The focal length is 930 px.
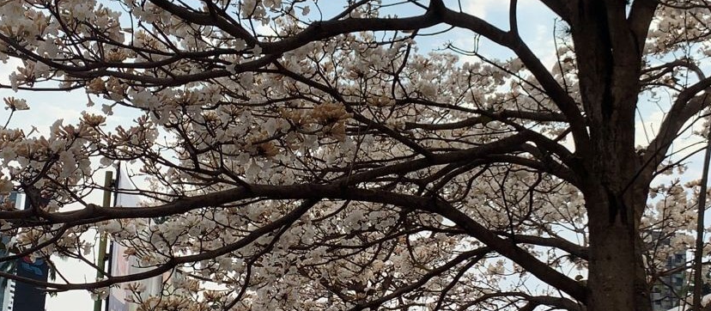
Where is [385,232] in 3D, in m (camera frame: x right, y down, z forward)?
(0.22, 0.56, 6.82)

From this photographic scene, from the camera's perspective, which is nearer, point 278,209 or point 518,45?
point 518,45

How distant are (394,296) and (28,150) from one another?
2.59 meters

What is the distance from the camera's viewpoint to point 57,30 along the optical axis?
4.29 m

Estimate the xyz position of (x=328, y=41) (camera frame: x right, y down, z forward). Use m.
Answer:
(-0.18, -0.75, 6.09)

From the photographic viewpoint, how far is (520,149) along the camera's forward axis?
17.1 ft

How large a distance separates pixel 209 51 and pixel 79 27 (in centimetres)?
66

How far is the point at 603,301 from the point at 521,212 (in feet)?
10.7

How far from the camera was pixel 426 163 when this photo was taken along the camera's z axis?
501 centimetres

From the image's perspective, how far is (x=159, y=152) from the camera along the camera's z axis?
19.6 ft

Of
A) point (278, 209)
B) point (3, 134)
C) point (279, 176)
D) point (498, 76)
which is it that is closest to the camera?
point (3, 134)

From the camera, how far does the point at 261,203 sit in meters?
6.72

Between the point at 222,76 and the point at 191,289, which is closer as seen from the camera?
the point at 222,76

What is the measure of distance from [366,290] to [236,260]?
42.5 inches

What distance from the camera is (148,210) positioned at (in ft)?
13.7

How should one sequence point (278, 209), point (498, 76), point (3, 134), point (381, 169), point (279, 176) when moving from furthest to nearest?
point (498, 76), point (278, 209), point (279, 176), point (381, 169), point (3, 134)

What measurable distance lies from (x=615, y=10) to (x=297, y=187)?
2276 millimetres

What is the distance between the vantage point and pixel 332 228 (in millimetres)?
7427

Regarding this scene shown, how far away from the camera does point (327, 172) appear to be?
5.52 metres

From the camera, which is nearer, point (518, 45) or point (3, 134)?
point (3, 134)

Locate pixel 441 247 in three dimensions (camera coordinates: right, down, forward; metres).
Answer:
(0.94, 1.00, 10.11)

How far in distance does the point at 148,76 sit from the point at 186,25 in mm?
512

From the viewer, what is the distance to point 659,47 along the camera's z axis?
7.95m
